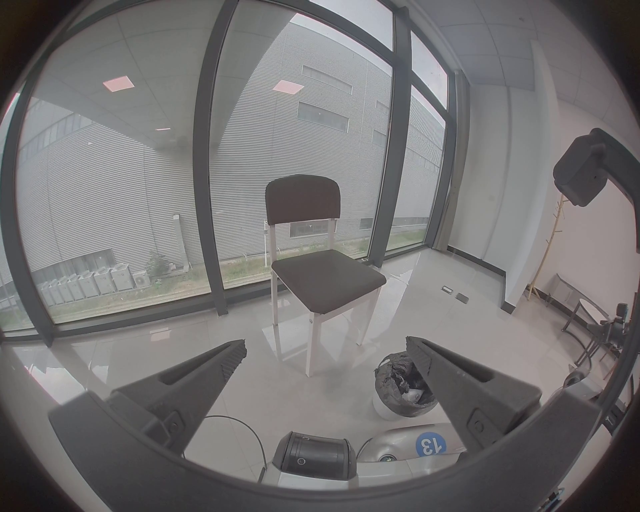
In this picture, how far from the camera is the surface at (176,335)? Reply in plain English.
The distance from the camera to the surface at (176,335) is 74.6 centimeters.
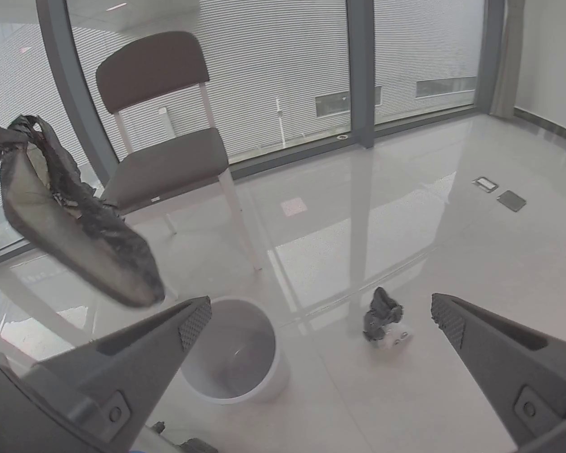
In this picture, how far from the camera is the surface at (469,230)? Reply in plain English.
The distance from the camera to the surface at (469,230) is 78.1 centimeters.
